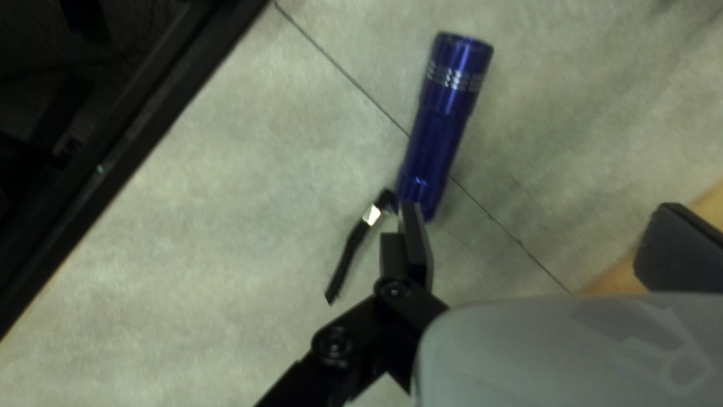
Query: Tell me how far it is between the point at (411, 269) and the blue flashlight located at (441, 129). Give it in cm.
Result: 8.8
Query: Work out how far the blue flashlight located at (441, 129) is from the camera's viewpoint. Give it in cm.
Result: 18.0
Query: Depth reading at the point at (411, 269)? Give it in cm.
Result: 11.3
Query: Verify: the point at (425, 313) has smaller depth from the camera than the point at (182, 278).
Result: yes
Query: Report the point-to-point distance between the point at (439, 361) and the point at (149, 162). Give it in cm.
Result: 15.4
